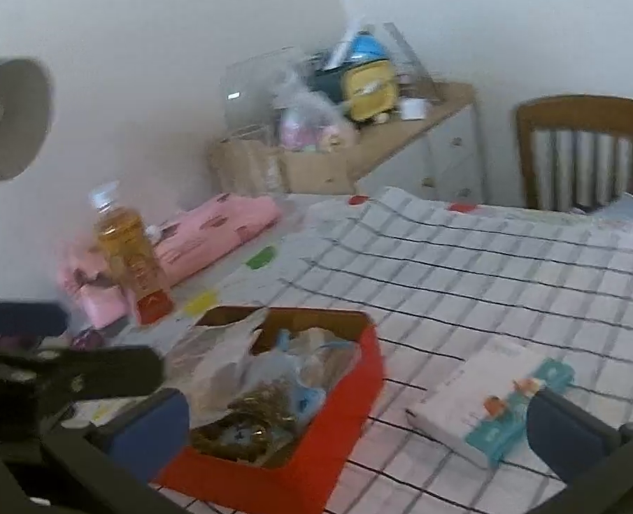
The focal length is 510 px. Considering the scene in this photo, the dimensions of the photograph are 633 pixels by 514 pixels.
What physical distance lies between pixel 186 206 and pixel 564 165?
35.84 inches

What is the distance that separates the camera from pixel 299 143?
3.248 ft

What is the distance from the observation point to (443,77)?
4.375 ft

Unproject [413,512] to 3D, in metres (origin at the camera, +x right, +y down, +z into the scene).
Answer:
(0.064, 0.177, 0.326)

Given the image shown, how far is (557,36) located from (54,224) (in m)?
1.175

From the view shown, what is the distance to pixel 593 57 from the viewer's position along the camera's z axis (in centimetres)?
105.8

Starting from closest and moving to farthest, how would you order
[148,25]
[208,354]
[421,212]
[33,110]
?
[208,354] → [33,110] → [421,212] → [148,25]

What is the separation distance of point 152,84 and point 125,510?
3.385 ft

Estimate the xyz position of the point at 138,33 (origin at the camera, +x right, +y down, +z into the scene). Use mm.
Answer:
(-360, -441, 927)

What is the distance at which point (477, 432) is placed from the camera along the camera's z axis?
348mm

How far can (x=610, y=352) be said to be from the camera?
1.326ft

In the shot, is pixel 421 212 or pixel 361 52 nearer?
pixel 421 212

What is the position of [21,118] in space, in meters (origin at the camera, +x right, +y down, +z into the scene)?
(-0.341, -0.159, 0.515)

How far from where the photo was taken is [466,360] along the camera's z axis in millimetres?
457

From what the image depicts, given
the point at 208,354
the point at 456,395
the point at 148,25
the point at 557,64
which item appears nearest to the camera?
the point at 456,395

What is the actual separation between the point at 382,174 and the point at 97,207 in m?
0.548

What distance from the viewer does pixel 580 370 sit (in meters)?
0.400

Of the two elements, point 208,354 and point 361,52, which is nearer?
point 208,354

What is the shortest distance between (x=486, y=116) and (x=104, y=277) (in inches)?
40.77

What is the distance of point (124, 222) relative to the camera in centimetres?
62.1

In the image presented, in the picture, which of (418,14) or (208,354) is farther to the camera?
(418,14)

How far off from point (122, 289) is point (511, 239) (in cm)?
49.9

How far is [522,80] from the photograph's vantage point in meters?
1.202
